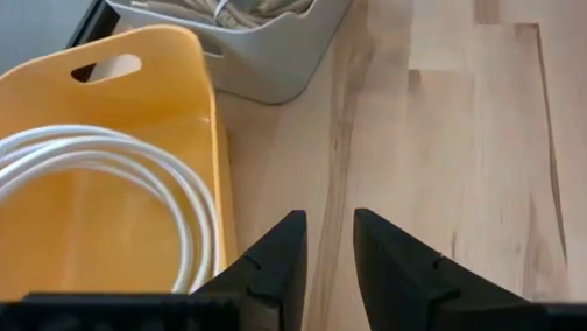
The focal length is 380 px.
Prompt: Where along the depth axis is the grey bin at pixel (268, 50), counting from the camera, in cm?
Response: roughly 22.8 centimeters

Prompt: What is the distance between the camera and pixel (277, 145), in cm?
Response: roughly 26.4 centimeters

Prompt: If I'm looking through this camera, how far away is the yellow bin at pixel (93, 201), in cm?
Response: roughly 26.6 centimeters

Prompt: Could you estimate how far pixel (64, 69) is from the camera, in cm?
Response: roughly 23.2 centimeters

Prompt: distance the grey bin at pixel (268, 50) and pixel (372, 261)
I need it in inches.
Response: roughly 6.8 inches

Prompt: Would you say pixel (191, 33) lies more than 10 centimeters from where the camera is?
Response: yes

